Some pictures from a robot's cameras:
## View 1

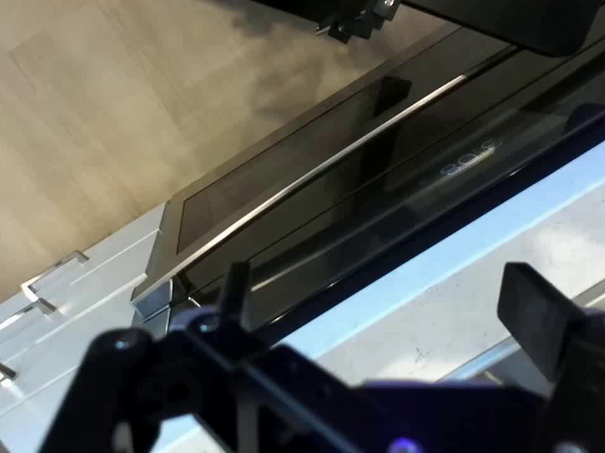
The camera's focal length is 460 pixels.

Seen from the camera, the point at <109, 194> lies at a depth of 41.7 in.
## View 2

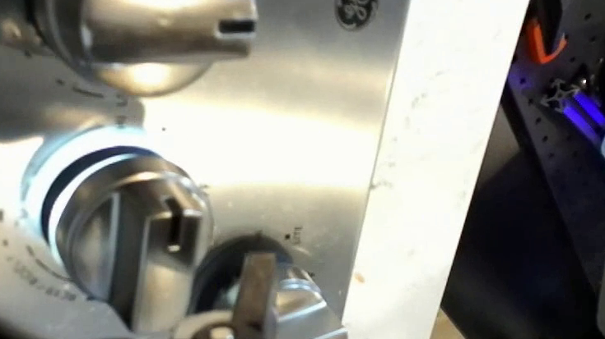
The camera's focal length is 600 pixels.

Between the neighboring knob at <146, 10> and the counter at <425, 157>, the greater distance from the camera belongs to the counter.
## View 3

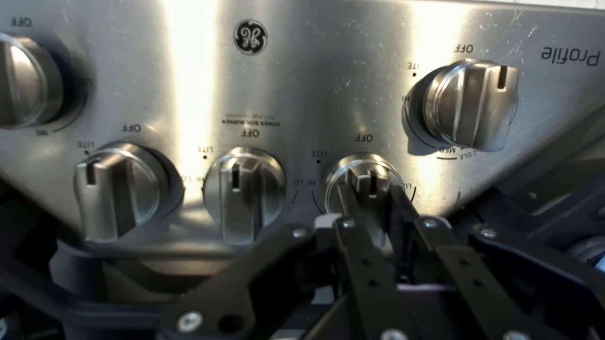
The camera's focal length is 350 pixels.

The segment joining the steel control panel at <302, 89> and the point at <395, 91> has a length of 1.9 in.
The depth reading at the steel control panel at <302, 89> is 7.2 in.
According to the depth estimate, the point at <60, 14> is 6.5 in from the camera.
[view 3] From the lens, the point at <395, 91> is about 7.3 in away.
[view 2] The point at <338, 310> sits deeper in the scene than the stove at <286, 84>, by 2.6 in.
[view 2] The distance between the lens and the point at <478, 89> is 10.2 in.
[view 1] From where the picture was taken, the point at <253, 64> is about 40.4 in away.
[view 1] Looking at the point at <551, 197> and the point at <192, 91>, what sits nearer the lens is the point at <551, 197>.
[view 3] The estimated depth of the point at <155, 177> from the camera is 6.8 in.
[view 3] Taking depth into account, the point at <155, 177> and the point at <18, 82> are 2.7 in apart.
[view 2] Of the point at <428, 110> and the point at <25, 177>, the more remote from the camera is the point at <428, 110>.
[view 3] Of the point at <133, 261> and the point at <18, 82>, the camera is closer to the point at <18, 82>.
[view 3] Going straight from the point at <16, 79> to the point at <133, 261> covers 5.6 in.
